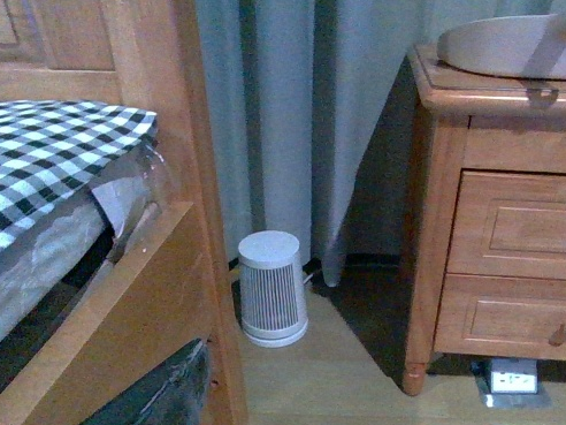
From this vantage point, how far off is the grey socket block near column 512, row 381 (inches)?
29.9 inches.
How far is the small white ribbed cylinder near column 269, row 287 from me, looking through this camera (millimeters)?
Depth: 834 millimeters.
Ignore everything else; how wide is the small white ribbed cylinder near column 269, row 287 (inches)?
That'd be about 4.8 inches.
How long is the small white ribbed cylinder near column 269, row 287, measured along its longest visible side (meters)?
0.223 meters, roughly.
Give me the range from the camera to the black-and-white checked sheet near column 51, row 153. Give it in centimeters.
Estimated at 30.7 centimeters.
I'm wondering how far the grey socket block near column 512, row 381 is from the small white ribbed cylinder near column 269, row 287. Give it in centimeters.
That's roughly 44.8 centimeters.
